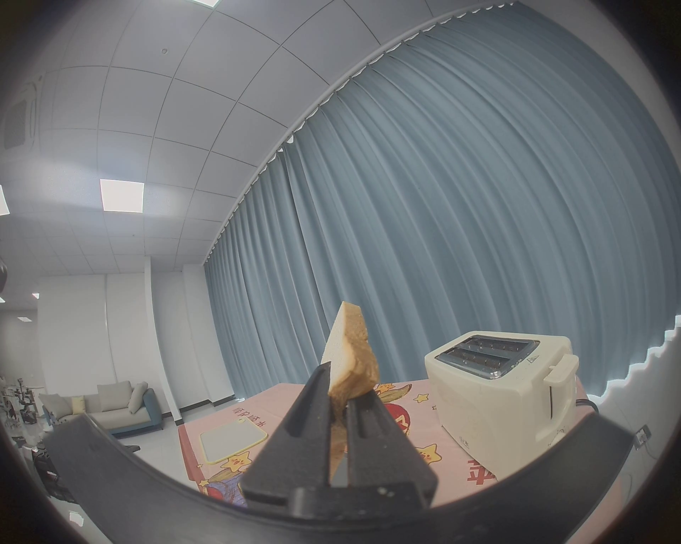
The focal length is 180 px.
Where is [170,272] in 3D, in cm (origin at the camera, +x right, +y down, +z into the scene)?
(-366.5, 0.9, 310.9)

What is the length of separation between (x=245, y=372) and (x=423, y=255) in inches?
112.30

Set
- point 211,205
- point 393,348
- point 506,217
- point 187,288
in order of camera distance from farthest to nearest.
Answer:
point 187,288
point 211,205
point 393,348
point 506,217

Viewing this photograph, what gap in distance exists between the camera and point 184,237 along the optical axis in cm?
245.9

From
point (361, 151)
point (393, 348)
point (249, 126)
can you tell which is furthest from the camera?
point (249, 126)

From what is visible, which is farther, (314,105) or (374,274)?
(314,105)

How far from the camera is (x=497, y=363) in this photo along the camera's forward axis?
0.17m

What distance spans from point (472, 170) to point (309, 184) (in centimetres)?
117.5

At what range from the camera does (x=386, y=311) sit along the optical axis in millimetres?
1087

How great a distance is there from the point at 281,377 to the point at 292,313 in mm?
830

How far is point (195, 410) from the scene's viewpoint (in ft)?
7.61

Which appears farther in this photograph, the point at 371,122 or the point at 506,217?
the point at 371,122

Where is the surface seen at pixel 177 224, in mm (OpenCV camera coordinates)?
(-2421, -703, 2146)

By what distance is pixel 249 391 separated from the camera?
7.802 feet

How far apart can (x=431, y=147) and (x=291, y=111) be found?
1.40 meters

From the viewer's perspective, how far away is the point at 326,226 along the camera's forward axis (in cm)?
133.6

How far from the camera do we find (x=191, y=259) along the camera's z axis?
3112 millimetres

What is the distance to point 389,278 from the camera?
1.08 metres

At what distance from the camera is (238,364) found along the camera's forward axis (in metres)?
2.54

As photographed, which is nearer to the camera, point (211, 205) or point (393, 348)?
point (393, 348)

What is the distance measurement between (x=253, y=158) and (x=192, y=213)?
122.9 centimetres

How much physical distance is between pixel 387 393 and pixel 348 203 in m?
1.13

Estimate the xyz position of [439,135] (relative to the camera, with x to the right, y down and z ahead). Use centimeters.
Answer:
(57.7, -79.7, 83.7)
